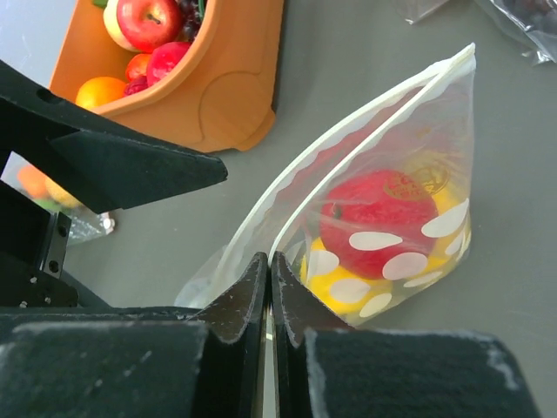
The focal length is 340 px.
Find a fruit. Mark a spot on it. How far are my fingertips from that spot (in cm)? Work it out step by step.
Where the fingertips would meet: at (269, 258), depth ≈ 14.9 cm
Fruit: at (101, 91), depth ≈ 40.8 cm
Forward = object depth - fingertip depth = 40.8 - 14.9 = 25.9 cm
Right of the fingertips ≈ -21.0 cm
Down from the fingertips ≈ -16.6 cm
Total distance = √(forward² + right² + down²) = √(25.9² + (-21.0)² + (-16.6)²) = 37.2 cm
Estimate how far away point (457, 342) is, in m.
0.033
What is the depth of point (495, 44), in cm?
34.5
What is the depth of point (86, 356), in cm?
3.1
